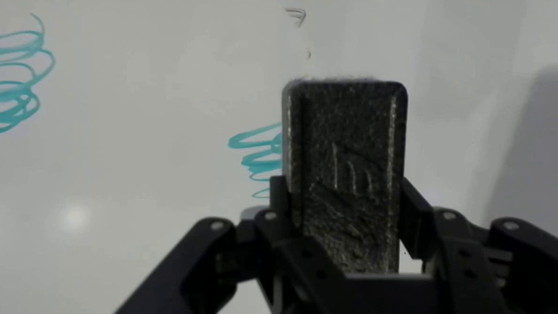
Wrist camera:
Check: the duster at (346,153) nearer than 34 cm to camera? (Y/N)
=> Y
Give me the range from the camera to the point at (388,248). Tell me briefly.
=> In this image, the depth of the point at (388,248) is roughly 15 cm.
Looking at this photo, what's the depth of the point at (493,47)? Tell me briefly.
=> The range from the camera to the point at (493,47) is 28 cm.
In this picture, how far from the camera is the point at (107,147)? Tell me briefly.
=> The z-distance from the camera to the point at (107,147) is 28 cm.
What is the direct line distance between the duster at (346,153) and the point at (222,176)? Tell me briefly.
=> Going straight from the duster at (346,153) to the point at (222,176) covers 16 cm.
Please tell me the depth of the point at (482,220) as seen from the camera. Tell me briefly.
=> The point at (482,220) appears at a camera distance of 28 cm.
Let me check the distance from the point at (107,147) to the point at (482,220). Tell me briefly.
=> A string stretched from the point at (107,147) to the point at (482,220) would measure 31 cm.
